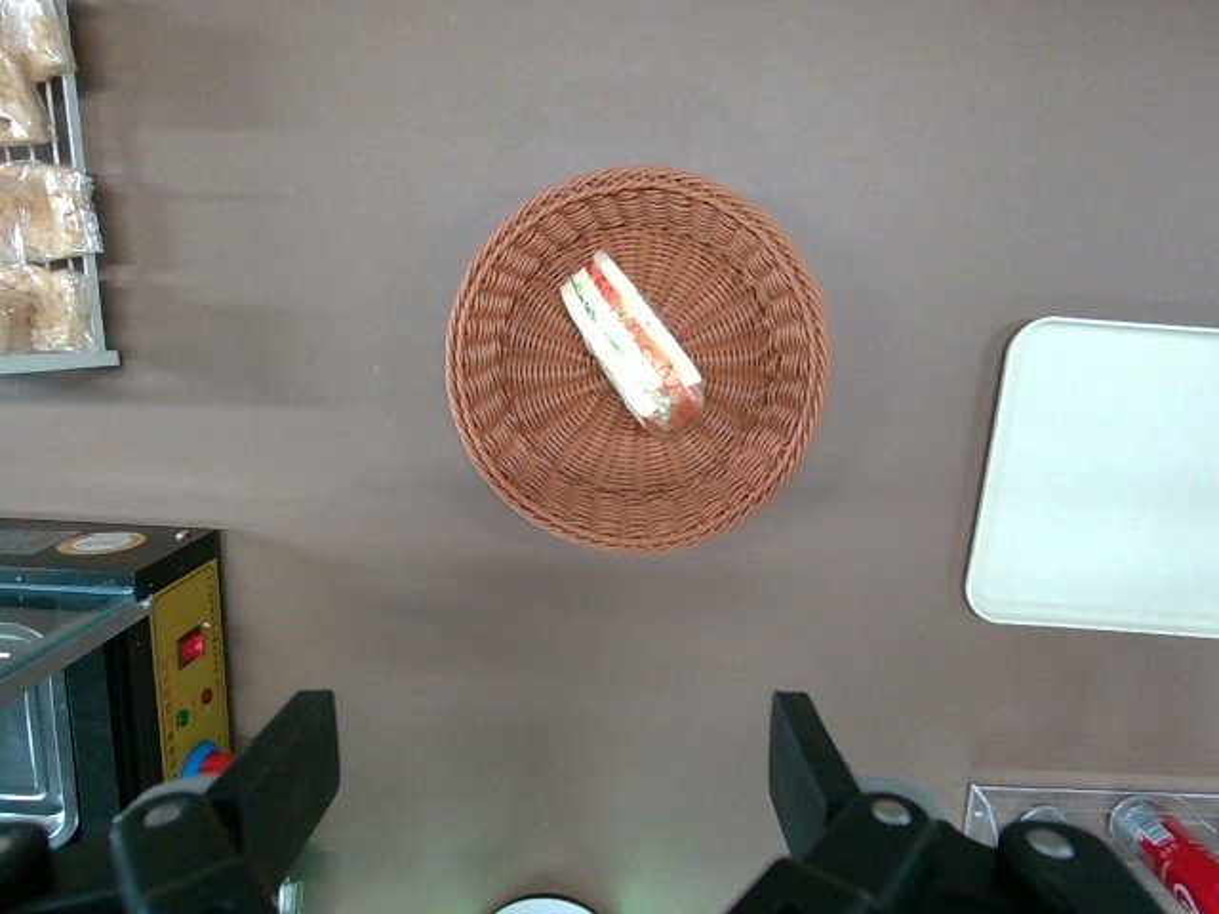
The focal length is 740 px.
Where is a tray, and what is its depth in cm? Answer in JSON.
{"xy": [1105, 476], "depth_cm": 62.5}
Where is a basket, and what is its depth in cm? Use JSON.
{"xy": [515, 437], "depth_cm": 61.4}
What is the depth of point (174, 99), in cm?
58.2
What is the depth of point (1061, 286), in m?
0.596
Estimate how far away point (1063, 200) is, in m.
0.583
